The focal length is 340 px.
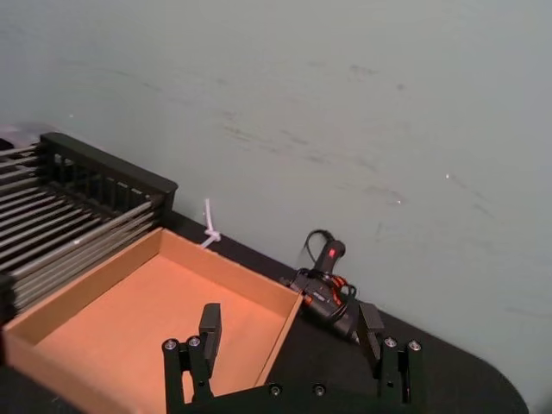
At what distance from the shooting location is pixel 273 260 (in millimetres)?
510

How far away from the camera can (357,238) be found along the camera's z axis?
18.32 inches

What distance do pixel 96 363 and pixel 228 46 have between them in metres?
0.388

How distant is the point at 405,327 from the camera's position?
0.457 meters

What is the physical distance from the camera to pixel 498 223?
0.395 metres

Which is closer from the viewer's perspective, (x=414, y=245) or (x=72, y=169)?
(x=414, y=245)

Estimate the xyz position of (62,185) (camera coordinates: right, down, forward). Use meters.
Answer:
(-0.311, -0.039, 0.486)

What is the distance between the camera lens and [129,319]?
1.132ft

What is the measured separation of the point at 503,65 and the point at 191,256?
406mm

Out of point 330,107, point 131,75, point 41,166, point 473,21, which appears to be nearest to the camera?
point 473,21

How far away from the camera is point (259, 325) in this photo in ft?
1.270

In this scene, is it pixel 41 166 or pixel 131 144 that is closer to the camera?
pixel 41 166

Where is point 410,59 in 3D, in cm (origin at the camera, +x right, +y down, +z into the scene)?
(14.5, -16.7, 37.1)

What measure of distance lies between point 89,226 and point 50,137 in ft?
0.457

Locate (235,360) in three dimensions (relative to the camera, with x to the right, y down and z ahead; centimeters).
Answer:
(-4.2, 14.8, 33.8)

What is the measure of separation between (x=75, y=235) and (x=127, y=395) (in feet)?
0.748

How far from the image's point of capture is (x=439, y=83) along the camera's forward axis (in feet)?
1.207

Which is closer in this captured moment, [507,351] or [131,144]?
[507,351]

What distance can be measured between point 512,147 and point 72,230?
1.740 feet

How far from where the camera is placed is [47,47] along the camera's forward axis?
54.9 cm

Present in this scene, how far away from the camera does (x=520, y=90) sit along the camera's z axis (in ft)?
1.132

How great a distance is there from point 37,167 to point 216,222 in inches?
10.18

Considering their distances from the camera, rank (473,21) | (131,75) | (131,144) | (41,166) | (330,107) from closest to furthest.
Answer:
(473,21)
(330,107)
(41,166)
(131,75)
(131,144)
